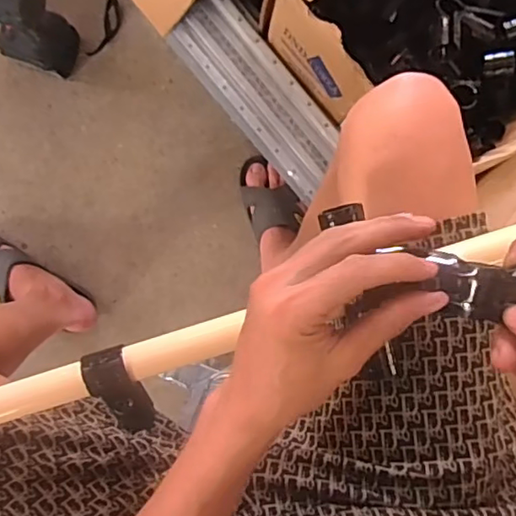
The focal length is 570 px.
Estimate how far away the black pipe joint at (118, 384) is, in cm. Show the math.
Endpoints: (95, 353), (140, 431)
Physical size ≈ 7.1 cm
Size in pixels = √((140 − 95)² + (431 − 353)²) = 90 px
Distance from the camera = focal length × physical size / size in pixels = 570 × 7.1 / 90 = 45.0 cm
